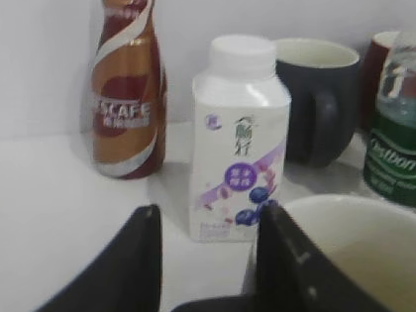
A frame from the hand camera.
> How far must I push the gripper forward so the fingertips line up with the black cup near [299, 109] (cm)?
24.4 centimetres
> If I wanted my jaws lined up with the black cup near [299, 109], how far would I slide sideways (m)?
0.072 metres right
